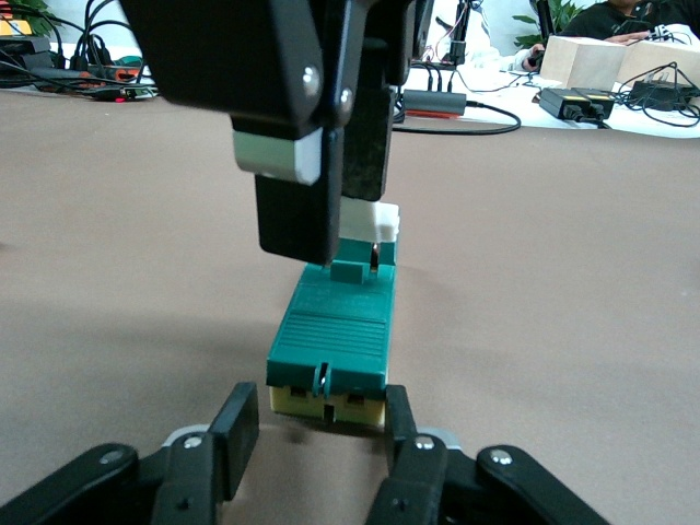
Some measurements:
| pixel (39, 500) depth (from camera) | 9 cm |
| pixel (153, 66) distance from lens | 10 cm |
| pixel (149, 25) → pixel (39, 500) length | 11 cm |
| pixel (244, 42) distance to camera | 9 cm |
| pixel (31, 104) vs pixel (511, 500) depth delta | 49 cm |
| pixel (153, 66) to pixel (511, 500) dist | 13 cm |
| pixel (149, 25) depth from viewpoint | 9 cm |
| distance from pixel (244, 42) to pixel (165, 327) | 16 cm |
